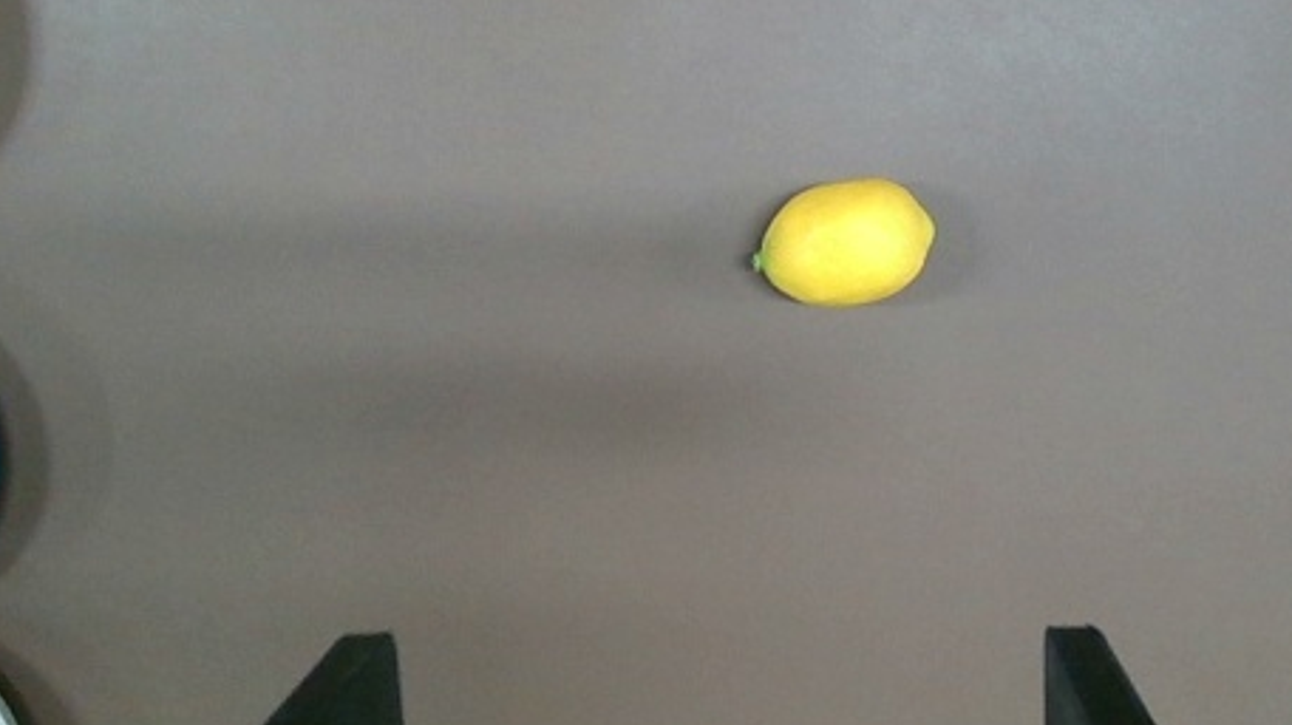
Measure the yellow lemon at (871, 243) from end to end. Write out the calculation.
Physical size ≈ 8.6 cm
Edge pixels: (760, 243), (933, 243)
Apparent size = 933 - 760 = 173 px
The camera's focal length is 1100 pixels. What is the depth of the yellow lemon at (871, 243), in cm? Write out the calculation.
Distance = focal length * physical size / apparent size = 1100 * 8.6 / 173 = 54.7 cm
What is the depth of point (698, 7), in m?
0.565
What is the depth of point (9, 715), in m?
0.613
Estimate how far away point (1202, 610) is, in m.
0.605
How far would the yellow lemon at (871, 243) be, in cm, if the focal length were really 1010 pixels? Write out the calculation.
Distance = focal length * physical size / apparent size = 1010 * 8.6 / 173 = 50.2 cm
